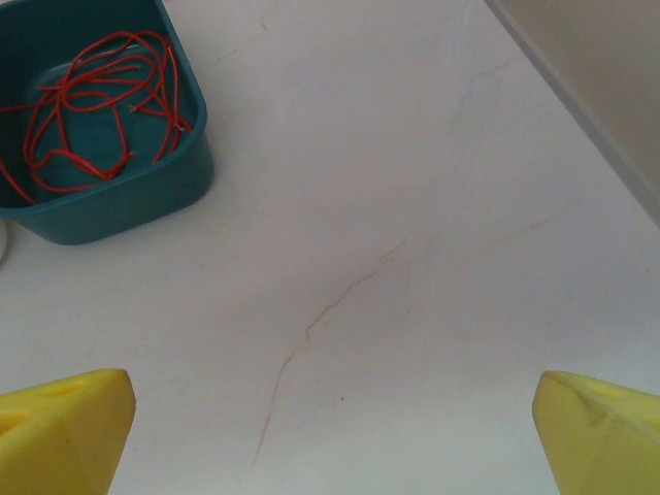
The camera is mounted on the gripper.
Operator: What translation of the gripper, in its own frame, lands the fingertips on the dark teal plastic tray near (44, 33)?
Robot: 26.8 centimeters to the left, then 8.2 centimeters up, then 35.1 centimeters forward
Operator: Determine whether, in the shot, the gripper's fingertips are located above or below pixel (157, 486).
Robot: above
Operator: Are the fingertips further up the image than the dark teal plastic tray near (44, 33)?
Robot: no
